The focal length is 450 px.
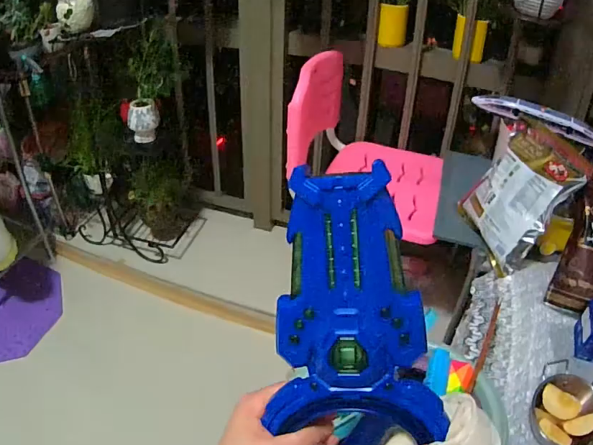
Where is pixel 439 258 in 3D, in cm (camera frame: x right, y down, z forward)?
(47.0, 12.0, 140.9)

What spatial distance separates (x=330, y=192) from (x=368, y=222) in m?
0.03

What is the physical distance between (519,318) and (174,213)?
3.860 feet

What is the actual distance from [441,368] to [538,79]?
2.929ft

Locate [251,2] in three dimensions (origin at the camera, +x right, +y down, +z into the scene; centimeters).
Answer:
(-12.8, -62.8, 115.9)

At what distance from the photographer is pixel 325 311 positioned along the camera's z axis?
0.29 meters

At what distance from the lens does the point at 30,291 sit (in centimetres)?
146.4

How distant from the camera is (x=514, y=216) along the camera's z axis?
2.646 ft

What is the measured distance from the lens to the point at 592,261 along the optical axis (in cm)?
69.2

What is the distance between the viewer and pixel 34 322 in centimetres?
137.0

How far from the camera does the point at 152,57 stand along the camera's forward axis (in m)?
1.17

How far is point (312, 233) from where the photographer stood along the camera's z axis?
28.2 cm

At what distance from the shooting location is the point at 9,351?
1.25 metres

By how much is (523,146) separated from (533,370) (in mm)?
466

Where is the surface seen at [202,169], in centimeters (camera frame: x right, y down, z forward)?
(-35.5, -20.0, 164.3)

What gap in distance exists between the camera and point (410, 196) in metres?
1.13
